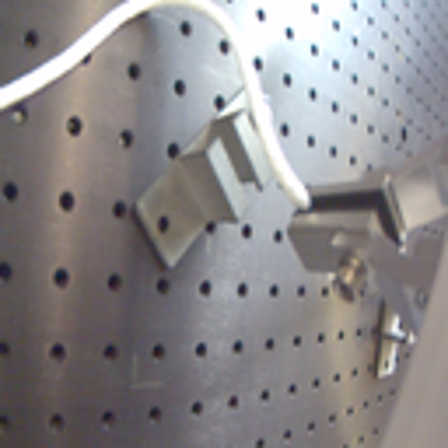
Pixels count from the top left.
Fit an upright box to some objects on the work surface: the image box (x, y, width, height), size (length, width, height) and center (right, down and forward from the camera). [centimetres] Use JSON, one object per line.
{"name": "metal bracket", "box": [136, 94, 134, 172], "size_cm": [7.4, 2.9, 2.8], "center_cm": [-0.4, -1.8, 17.3]}

